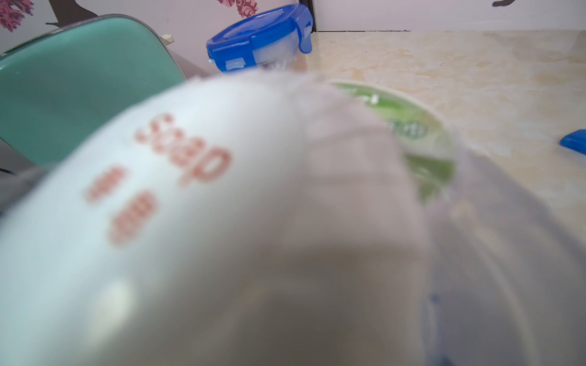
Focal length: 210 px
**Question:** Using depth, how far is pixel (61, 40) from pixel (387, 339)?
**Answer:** 44.2 centimeters

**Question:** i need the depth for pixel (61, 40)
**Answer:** 26.8 centimeters

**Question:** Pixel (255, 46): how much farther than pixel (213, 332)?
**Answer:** 6.1 centimeters

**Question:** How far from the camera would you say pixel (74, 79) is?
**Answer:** 28.5 centimeters

